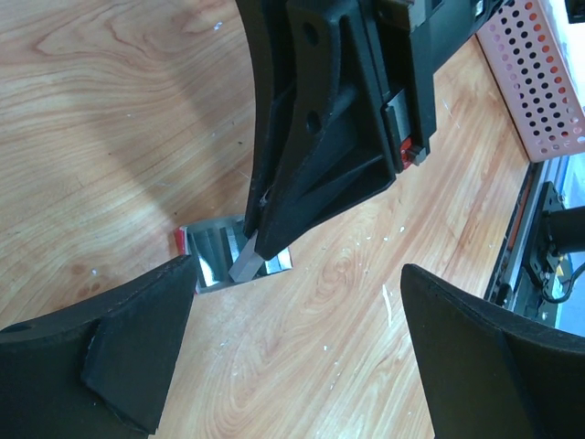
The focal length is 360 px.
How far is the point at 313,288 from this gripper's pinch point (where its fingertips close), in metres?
0.102

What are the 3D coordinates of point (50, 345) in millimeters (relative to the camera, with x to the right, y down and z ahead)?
(-45, 22, 64)

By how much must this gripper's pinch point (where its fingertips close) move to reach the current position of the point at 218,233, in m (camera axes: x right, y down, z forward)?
(-0.045, -0.012, 0.059)

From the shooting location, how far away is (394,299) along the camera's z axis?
0.973ft

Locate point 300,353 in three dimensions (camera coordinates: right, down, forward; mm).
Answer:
(1, 84, 231)

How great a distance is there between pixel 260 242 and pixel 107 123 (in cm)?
10.3

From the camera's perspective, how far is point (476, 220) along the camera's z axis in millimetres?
409

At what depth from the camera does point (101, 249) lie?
0.173 m

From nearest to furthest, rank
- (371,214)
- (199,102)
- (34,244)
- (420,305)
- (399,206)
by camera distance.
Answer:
(420,305), (34,244), (199,102), (371,214), (399,206)

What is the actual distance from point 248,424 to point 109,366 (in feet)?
0.469

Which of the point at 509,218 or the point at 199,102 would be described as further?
the point at 509,218

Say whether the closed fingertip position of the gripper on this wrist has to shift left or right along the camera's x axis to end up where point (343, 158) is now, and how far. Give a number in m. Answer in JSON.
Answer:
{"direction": "right", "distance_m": 0.022}

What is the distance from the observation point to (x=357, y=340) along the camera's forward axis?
263mm

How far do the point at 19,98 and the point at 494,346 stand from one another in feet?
0.693

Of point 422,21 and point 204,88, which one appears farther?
point 204,88

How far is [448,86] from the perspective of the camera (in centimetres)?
43.4

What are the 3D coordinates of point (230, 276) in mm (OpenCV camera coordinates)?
(-39, 31, 206)

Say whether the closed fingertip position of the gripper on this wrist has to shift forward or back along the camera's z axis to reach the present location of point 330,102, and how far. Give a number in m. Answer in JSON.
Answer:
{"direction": "back", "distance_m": 0.022}

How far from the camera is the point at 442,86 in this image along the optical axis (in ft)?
1.394

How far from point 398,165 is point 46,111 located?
173 millimetres

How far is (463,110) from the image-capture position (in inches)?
17.55

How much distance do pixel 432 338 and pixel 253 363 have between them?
0.129 metres

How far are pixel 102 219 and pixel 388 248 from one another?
0.218 meters

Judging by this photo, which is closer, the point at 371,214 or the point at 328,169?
the point at 328,169

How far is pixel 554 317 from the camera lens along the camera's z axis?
478 millimetres

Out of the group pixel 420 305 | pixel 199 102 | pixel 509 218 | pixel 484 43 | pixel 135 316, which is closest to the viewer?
pixel 135 316

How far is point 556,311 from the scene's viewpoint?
1.599 ft
